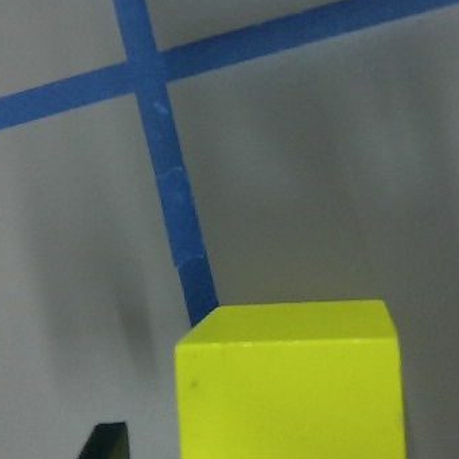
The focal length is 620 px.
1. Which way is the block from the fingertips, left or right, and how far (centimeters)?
Left by 0.8cm
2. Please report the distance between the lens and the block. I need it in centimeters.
13.5cm
